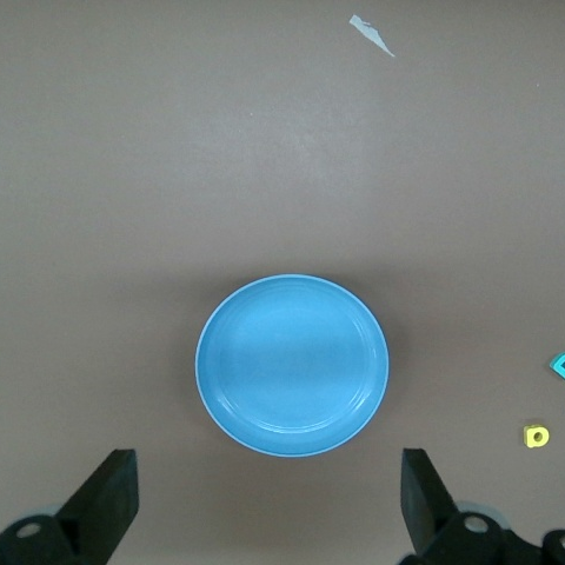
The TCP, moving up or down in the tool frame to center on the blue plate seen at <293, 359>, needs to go 1.7 in down.
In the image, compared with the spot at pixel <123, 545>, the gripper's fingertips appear higher.
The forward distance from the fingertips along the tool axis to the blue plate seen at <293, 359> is 12.5 in.
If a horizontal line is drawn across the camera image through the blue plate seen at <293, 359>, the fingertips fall below it.
